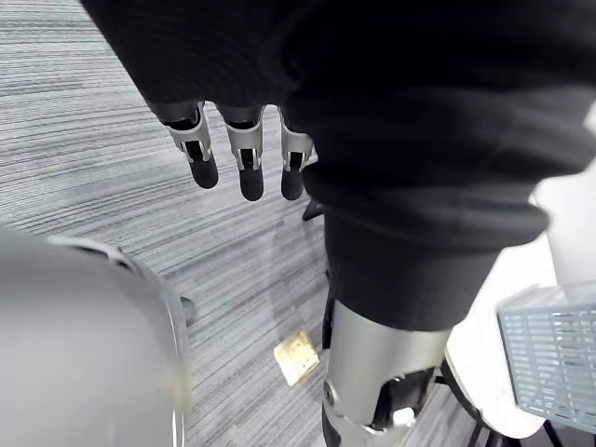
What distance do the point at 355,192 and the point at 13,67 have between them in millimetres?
748

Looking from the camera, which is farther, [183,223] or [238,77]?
[183,223]

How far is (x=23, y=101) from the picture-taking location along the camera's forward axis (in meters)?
0.496

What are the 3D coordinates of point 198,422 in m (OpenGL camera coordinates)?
(-0.203, -0.359, -0.535)

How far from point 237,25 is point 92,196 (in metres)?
0.598

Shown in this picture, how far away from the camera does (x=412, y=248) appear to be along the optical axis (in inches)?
2.59

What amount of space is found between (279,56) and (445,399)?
1.193 meters

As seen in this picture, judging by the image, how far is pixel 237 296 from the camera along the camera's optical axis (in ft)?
2.064

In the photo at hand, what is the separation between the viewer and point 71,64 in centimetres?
54.7

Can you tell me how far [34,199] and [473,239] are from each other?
2.135 feet

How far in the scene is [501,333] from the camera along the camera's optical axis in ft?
1.615

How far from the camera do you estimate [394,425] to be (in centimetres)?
9.1

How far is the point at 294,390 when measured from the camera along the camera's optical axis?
0.661m

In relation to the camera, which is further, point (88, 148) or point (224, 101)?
point (88, 148)

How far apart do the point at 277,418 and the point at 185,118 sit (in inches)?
26.79

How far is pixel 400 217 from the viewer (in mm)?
60

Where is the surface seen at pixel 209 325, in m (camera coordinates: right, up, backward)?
(-0.199, -0.192, -0.585)

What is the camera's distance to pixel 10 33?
0.501m

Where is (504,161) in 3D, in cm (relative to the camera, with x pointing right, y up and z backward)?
(3.7, 1.3, -5.2)

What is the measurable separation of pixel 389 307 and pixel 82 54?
77.6cm

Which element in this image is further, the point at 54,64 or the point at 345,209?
the point at 54,64
